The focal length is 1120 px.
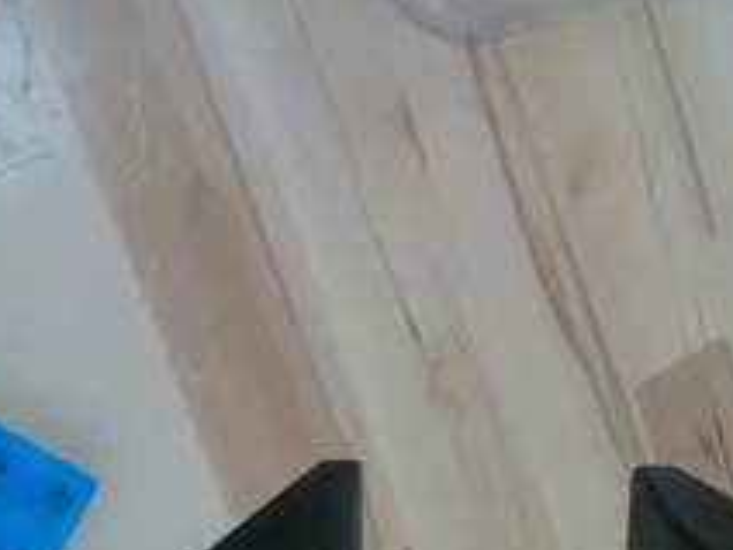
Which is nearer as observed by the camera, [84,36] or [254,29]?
[84,36]

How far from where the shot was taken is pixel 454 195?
314 millimetres

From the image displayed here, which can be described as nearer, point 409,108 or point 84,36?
point 84,36

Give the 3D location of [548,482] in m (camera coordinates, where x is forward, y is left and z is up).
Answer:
(0.325, -0.053, -0.060)

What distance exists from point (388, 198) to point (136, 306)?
7.5 cm

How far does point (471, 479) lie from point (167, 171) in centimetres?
11.9

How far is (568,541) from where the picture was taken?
1.073 ft

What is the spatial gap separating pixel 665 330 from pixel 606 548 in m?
0.070

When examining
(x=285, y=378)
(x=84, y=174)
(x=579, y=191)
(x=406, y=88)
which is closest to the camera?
(x=84, y=174)

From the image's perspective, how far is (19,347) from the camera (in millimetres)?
255

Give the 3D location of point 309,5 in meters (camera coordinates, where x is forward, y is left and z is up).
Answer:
(0.295, 0.014, 0.070)

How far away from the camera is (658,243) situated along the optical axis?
0.350 meters

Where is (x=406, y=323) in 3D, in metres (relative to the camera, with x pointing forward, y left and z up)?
(0.304, -0.011, -0.013)

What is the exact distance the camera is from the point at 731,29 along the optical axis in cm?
36.9

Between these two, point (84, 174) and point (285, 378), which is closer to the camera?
point (84, 174)

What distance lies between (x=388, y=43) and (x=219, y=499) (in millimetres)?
128

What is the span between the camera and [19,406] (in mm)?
254

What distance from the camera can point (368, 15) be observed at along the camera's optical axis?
303 mm

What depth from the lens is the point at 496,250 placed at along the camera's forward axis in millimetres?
320

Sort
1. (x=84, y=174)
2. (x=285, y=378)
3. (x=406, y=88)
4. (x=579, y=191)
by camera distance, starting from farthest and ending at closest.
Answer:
(x=579, y=191)
(x=406, y=88)
(x=285, y=378)
(x=84, y=174)

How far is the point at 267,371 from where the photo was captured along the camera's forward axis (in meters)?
0.284

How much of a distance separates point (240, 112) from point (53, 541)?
11.2 cm

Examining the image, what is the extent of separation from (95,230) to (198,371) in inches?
1.65
